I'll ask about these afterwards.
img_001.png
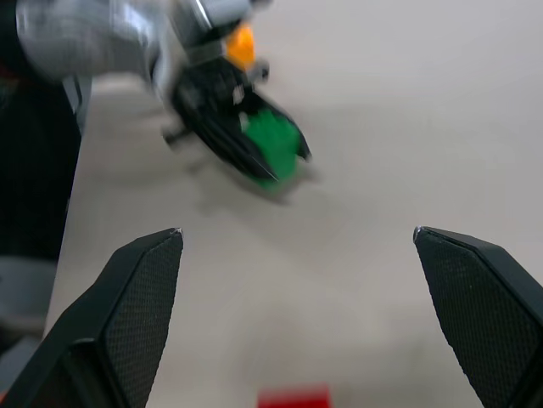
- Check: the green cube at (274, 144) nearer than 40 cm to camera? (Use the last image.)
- yes
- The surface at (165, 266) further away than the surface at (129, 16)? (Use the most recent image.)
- no
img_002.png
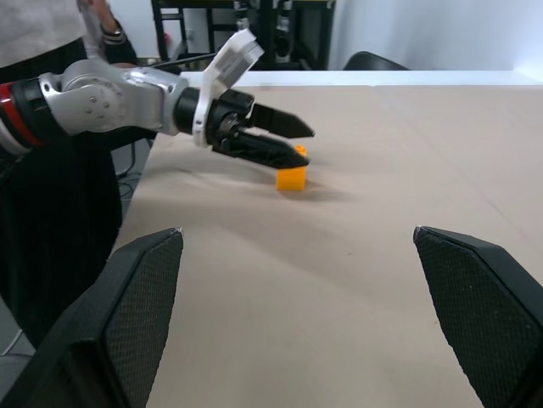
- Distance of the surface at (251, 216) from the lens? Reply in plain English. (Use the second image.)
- Depth: 33.0 cm.
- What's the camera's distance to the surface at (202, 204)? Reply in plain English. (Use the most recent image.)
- Maybe 34.5 cm.
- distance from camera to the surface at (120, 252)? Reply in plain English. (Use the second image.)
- The depth is 7.7 cm.
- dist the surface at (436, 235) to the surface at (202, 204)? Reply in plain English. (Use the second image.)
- 27.9 cm
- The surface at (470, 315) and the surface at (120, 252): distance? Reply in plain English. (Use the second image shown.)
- That's roughly 8.2 cm.
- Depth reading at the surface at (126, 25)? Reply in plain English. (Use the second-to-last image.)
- About 26.1 cm from the camera.
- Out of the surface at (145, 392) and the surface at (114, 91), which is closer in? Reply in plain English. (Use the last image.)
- The surface at (145, 392), it seems.
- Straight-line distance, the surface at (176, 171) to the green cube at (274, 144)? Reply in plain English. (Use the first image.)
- 9.2 cm or so.
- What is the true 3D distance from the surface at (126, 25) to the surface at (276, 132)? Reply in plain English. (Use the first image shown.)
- approx 14.6 cm
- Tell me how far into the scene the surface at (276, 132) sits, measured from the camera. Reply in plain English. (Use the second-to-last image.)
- Depth: 25.8 cm.
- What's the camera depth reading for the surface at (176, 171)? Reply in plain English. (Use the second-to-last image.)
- The camera is 28.6 cm from the surface at (176, 171).
